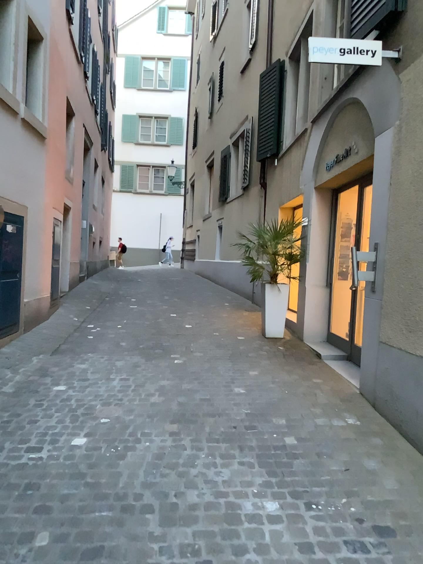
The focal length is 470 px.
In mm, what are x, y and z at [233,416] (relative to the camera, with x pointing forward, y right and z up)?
(3357, 164, -1006)

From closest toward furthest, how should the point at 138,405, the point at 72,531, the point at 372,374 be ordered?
the point at 72,531 → the point at 138,405 → the point at 372,374

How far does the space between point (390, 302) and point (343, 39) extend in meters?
2.07

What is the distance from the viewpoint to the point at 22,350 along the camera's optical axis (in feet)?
15.7

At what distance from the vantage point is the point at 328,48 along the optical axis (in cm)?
359

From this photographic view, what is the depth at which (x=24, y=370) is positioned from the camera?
13.8 ft

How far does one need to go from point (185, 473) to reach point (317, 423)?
1157 millimetres

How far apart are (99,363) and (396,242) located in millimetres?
2860

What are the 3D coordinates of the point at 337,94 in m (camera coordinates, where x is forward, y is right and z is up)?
(4.62, 1.25, 1.78)

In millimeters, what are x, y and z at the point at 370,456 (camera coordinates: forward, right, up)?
(2836, 964, -1089)

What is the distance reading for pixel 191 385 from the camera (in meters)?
3.97

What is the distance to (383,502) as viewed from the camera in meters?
2.36

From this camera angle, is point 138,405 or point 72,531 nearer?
point 72,531

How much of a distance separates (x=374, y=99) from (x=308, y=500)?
3.36 meters

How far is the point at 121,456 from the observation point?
2.71 metres

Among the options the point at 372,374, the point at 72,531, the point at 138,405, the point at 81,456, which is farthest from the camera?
the point at 372,374

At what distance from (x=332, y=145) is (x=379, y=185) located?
134cm

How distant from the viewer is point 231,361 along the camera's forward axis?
473 centimetres

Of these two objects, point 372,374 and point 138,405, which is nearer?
point 138,405

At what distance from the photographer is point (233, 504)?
2.28 m

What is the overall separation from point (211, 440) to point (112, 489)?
78 cm

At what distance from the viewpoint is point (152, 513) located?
7.18 ft

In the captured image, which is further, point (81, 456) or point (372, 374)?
point (372, 374)
